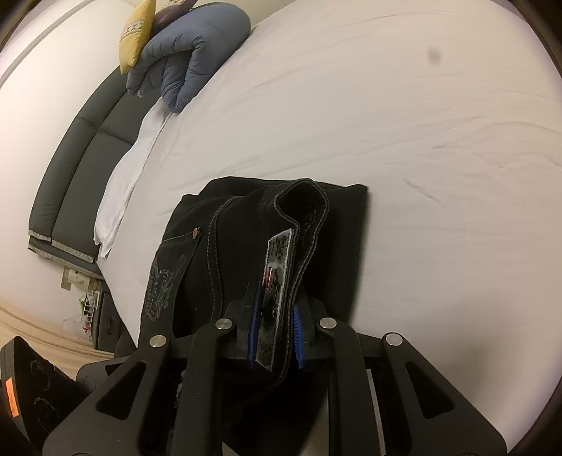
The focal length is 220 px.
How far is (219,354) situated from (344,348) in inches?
1.70

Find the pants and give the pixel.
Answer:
(246, 225)

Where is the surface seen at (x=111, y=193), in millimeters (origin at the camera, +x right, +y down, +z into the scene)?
(-887, -173, 868)

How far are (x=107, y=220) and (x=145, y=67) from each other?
2.447 feet

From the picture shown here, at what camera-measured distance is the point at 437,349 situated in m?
0.07

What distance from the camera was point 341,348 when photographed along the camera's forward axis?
6.4 centimetres

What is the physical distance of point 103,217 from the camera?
83.3cm

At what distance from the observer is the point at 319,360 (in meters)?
0.06

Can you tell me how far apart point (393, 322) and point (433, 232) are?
5.2 centimetres

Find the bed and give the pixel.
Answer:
[422,140]

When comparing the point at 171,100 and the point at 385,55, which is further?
the point at 171,100

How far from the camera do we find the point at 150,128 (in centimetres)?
100.3

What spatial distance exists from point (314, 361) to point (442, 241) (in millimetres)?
88

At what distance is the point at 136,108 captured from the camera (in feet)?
3.77

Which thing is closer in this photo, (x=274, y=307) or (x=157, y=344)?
(x=157, y=344)

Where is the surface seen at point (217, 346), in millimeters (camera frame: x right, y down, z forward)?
(-23, 43, 66)

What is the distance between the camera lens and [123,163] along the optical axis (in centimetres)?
94.5

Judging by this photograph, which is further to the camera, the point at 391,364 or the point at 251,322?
the point at 251,322

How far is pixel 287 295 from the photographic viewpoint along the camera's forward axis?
97 millimetres
